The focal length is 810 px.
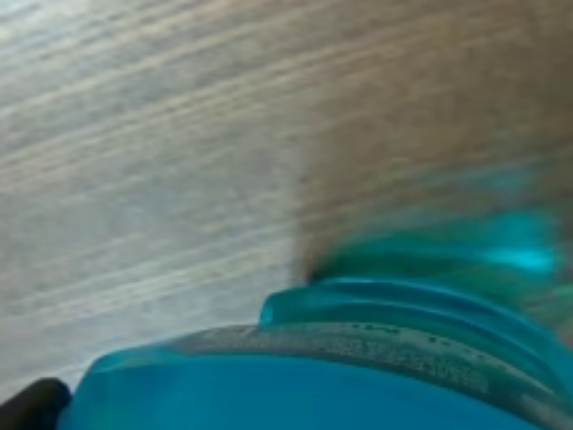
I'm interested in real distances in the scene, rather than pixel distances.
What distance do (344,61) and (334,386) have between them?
12.0 cm

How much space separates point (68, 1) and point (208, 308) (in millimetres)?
88

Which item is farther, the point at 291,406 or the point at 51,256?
the point at 51,256

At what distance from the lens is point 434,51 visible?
17.8 cm

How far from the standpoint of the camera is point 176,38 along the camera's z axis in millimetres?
189

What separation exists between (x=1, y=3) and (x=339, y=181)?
0.089 meters

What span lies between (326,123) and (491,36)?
44 mm

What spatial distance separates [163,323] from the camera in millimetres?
232

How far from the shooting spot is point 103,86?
19.9cm

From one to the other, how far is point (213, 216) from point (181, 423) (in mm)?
136

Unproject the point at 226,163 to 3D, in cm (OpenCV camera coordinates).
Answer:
(-1.4, -1.3, 20.3)

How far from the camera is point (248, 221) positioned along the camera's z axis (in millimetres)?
210

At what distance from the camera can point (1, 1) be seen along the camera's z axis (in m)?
0.193

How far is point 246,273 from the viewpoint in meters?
0.219

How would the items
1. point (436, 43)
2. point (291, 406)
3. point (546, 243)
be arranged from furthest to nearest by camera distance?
point (546, 243) → point (436, 43) → point (291, 406)

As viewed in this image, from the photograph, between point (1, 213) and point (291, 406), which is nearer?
point (291, 406)

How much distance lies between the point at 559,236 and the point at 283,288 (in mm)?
72

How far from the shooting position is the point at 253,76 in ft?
0.623

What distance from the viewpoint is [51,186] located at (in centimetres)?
21.6

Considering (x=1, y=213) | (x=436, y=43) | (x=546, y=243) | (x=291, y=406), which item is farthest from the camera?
(x=1, y=213)

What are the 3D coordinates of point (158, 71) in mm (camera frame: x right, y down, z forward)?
(-29, -34, 194)

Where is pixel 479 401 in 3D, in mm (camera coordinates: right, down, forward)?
(17, 17, 73)

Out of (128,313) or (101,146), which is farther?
(128,313)
